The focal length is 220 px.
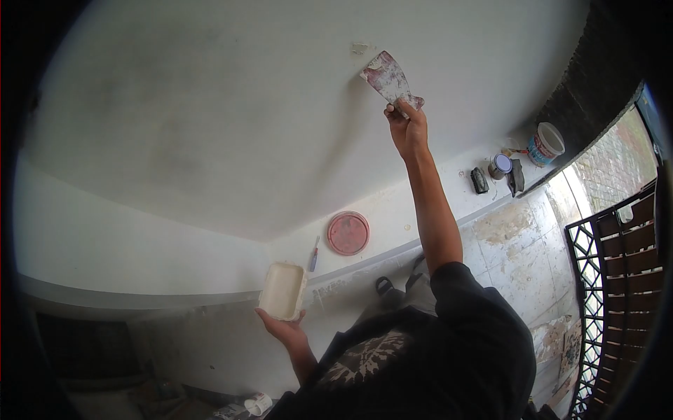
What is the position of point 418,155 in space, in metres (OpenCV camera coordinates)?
(0.141, -0.109, 0.369)

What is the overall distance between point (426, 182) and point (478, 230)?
1.246 meters

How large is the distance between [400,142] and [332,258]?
2.118ft

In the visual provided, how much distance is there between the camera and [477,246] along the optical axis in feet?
4.180

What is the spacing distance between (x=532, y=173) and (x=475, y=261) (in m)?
0.719

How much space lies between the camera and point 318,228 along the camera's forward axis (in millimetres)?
1002

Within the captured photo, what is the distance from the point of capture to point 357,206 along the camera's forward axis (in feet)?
3.164

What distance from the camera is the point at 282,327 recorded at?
1.327ft

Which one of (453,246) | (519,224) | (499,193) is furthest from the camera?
(519,224)

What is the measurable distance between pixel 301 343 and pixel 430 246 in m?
0.329

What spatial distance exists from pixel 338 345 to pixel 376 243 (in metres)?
0.551

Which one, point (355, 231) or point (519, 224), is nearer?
point (355, 231)

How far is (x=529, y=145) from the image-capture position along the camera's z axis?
766 millimetres

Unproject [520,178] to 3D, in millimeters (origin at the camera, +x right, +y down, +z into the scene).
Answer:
(869, -177, 771)

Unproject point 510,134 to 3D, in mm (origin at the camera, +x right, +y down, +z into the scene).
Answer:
(890, -428, 817)

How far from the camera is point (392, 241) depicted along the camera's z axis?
2.941 feet

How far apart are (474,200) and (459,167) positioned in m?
0.173

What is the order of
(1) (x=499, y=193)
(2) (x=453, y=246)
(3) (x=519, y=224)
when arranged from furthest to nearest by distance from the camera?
(3) (x=519, y=224), (1) (x=499, y=193), (2) (x=453, y=246)

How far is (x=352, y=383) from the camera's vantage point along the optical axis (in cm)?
21.3

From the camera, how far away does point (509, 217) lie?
4.104 ft

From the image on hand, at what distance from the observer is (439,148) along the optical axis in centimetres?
90.4

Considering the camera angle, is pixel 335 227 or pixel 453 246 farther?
pixel 335 227

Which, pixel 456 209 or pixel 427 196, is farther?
pixel 456 209
